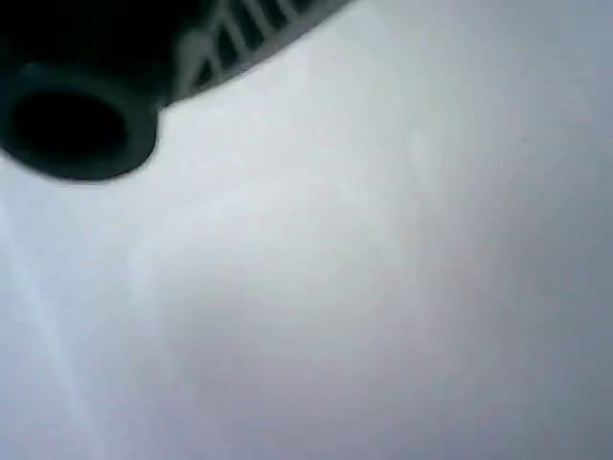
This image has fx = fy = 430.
Find the distance between the point at (582, 42) and the camera. Roughly is fine.
Maybe 169 millimeters.
Am I right that the point at (93, 231) is closer to the camera than the point at (439, 34), or not?
no
Give me the depth of the point at (604, 311). Roughly is fine.
I'd say 209 millimeters.
How far away does the point at (594, 303) sit from the point where this was shot? Roughly is fine.
Somewhere near 208 millimeters.
How far is the point at (215, 233) from me, looking through this camera? Roughly is fine.
Roughly 208 millimeters.
At what distance from the camera does the point at (541, 221) appear? Roughly is fine.
I'd say 195 millimeters.
